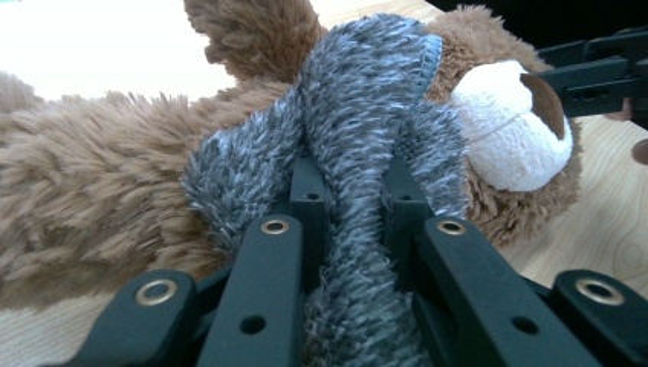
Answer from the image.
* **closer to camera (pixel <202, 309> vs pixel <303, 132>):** Pixel <202, 309>
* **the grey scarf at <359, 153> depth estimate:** 92 millimetres
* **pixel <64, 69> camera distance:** 263 millimetres
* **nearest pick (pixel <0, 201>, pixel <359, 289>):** Pixel <359, 289>
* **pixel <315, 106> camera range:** 98 millimetres
